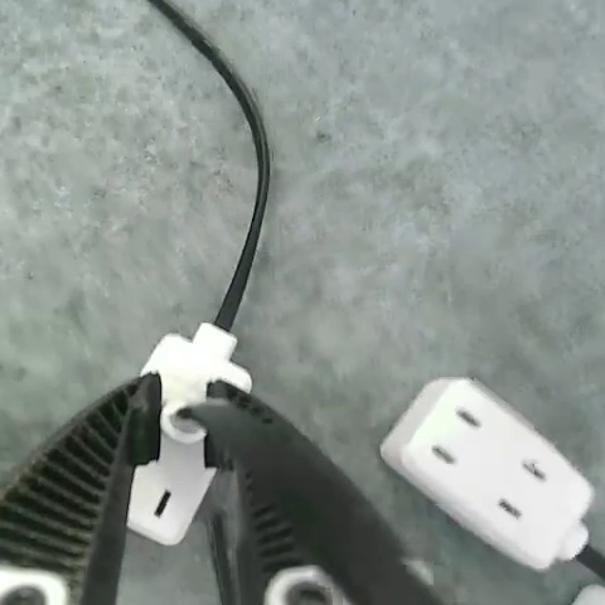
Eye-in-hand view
Question: What's the minimum gripper opening that fits around the white outlet socket?
Answer: 3.2 centimetres, roughly.

Question: The white outlet socket, length end to end?
Answer: Best guess, 5.8 centimetres.

Question: So how far is the white outlet socket at (495, 473) from the slit at (159, 506)?
Answer: 8.7 centimetres

